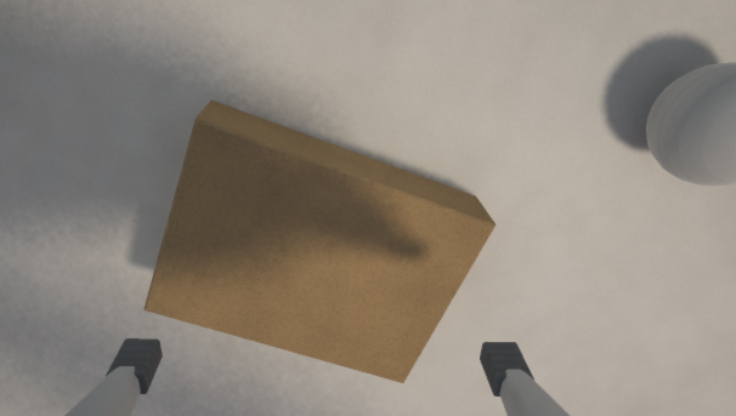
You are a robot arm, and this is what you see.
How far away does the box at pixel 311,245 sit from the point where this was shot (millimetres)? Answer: That's 173 mm.
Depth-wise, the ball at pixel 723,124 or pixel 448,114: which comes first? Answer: The closer one is the ball at pixel 723,124.
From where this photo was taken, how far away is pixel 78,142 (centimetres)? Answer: Roughly 17.7 cm.
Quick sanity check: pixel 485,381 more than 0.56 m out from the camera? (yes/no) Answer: No.
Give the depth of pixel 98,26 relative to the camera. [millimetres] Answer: It's roughly 162 mm from the lens.
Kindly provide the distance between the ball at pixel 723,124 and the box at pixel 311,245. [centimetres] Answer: Close to 13.1 cm.
